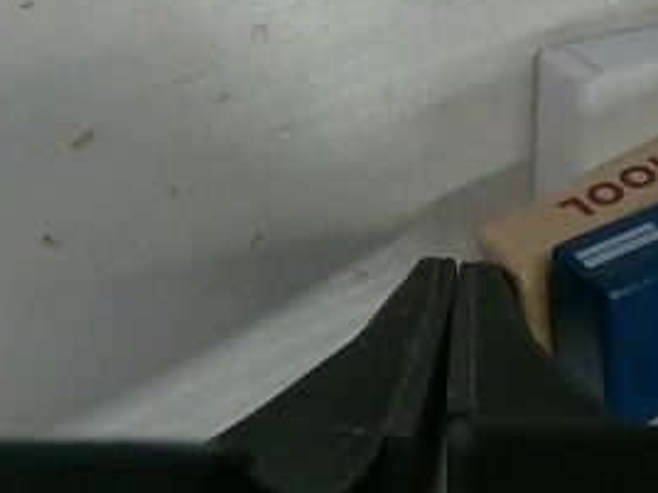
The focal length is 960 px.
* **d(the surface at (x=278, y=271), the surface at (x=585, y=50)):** 0.07 m
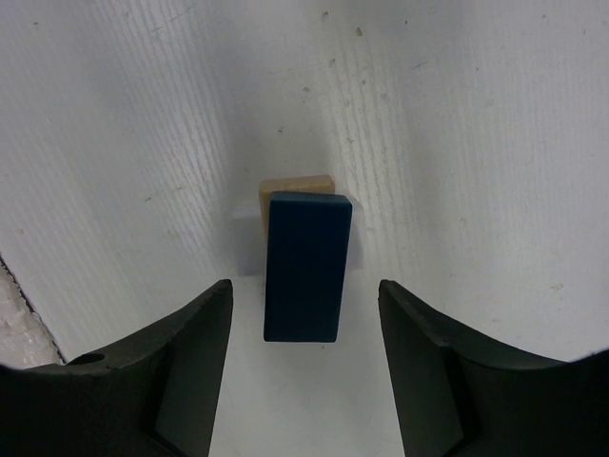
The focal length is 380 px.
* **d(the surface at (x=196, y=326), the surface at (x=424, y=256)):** 0.13 m
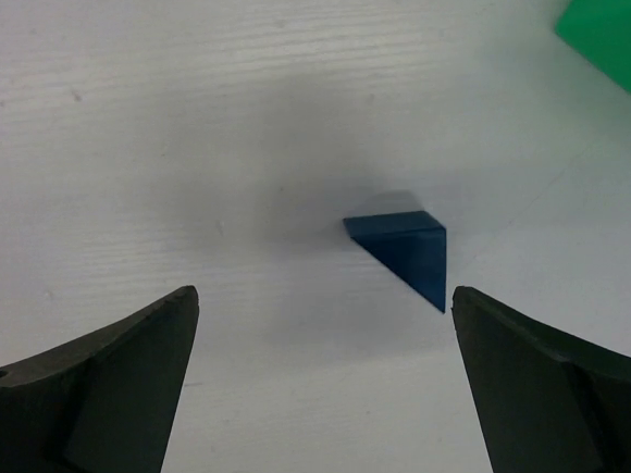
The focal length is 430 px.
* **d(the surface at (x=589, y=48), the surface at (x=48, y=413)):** 0.21 m
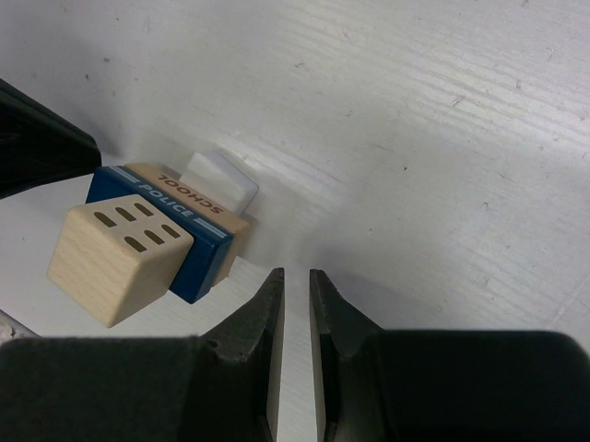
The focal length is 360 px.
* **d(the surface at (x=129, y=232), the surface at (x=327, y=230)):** 0.08 m
